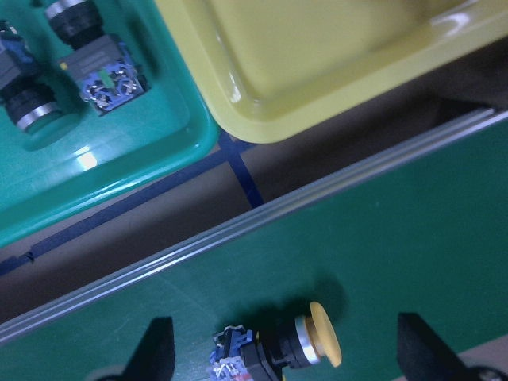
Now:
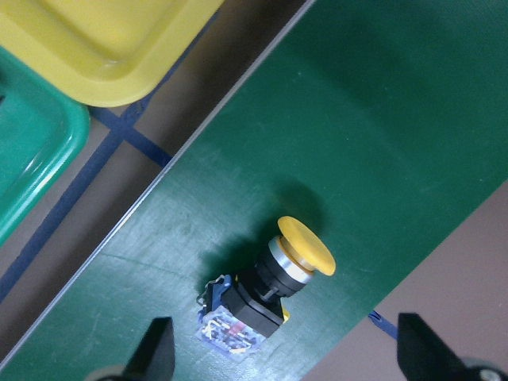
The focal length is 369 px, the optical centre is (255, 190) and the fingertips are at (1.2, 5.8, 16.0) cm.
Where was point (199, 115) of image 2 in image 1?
[296, 171]
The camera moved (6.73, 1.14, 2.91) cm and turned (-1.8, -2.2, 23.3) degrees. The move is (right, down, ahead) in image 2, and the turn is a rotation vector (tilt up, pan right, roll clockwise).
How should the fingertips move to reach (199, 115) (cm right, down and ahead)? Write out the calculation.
Same point in image 1: (296, 171)
Lens distortion: small
Corrected for the turn = (296, 171) rotated by (1.8, 2.2, -23.3) degrees = (297, 142)
Shift in x = 297 - 199 = 98 px
Pixels from centre = 297 - 255 = 42 px
Depth = (focal length × move right - pixels from centre × move ahead) / shift = (369 × 6.73 - 42 × 2.91) / 98 = (2483.37 - 122.22) / 98 = 2361.15 / 98 = 24.1 cm
Right of the camera = (x - centre x) × depth / focal length = (199 - 255) × 24.1 / 369 = -3.7 cm
Down from the camera = (y - centre y) × depth / focal length = (115 - 190) × 24.1 / 369 = -4.9 cm
Offset = (right, down, depth) - fingertips = (-3.7, -4.9, 24.1) - (1.2, 5.8, 16.0) = (-4.9, -10.7, 8.1) cm
Between the fingers? no
